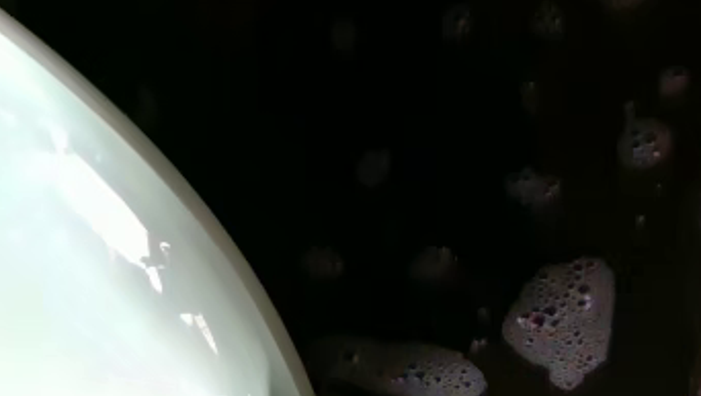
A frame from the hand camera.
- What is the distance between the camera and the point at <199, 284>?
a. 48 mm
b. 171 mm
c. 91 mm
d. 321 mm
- c
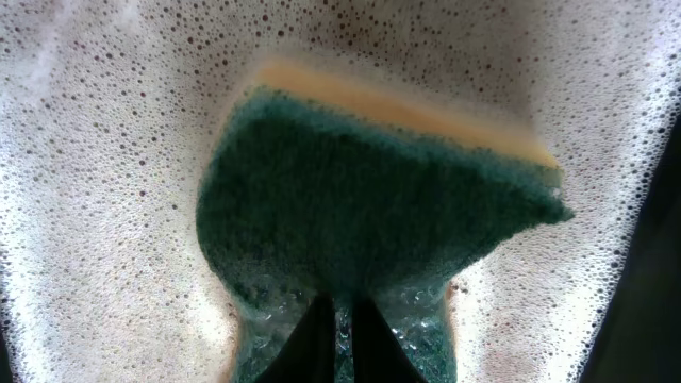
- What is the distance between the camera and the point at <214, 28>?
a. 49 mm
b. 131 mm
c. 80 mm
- c
